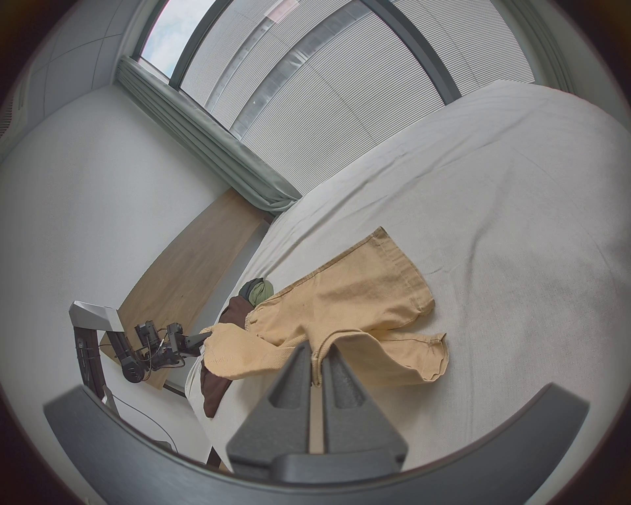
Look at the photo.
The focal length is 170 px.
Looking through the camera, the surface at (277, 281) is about 618 millimeters away.
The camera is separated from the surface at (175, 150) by 1046 millimeters.
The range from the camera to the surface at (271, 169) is 1246 millimeters.
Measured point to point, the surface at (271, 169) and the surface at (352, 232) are 1083 millimeters apart.
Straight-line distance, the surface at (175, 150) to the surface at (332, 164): 1333 millimeters.
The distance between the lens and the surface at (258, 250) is 1124 millimeters.
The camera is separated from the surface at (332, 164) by 1164 millimeters.
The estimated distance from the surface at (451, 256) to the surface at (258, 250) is 1081 millimeters.
